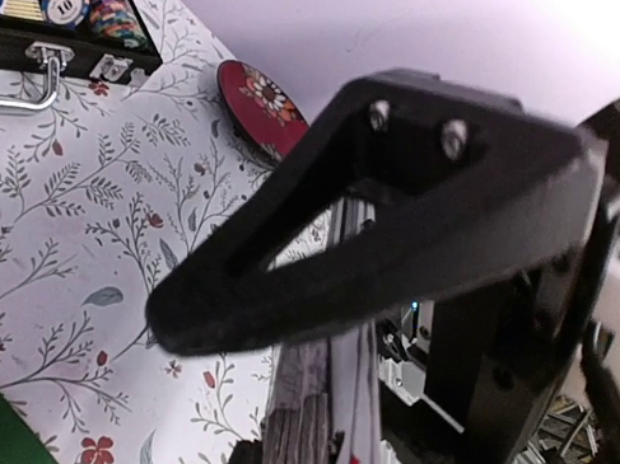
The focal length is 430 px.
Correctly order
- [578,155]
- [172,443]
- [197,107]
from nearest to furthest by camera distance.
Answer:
[578,155]
[172,443]
[197,107]

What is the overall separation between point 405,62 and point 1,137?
0.51 meters

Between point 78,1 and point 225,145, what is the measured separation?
0.610 ft

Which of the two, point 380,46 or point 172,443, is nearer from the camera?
point 172,443

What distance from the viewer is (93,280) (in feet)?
0.69

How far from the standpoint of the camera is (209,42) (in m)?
0.48

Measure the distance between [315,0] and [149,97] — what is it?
1.026 ft

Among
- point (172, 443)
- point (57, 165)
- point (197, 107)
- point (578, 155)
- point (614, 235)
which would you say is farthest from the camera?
point (197, 107)

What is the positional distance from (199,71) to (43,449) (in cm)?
38.1

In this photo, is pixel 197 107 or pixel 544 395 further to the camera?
pixel 197 107

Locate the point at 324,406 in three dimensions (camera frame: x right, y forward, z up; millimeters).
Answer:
(3, 79, -34)

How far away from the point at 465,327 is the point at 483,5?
0.54 m

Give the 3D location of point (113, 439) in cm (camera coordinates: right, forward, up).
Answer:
(-9.1, 17.4, -9.8)

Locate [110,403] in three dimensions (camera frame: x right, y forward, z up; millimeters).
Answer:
(-96, 183, -83)

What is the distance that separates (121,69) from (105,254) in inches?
5.78

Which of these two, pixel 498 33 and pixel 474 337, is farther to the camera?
pixel 498 33

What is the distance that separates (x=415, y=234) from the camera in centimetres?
6.3

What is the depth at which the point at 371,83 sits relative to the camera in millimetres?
95

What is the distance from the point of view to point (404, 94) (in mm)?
89

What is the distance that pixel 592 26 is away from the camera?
0.49 metres

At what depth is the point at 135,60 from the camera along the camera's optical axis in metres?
0.29

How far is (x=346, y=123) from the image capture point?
9.3 cm

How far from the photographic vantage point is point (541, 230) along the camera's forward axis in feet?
0.21
